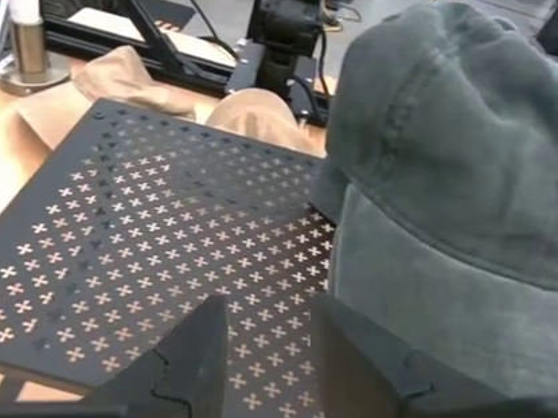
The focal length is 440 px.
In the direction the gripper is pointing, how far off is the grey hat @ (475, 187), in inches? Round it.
3 inches along the approach axis.

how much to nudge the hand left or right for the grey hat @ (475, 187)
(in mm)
95 millimeters to the right.

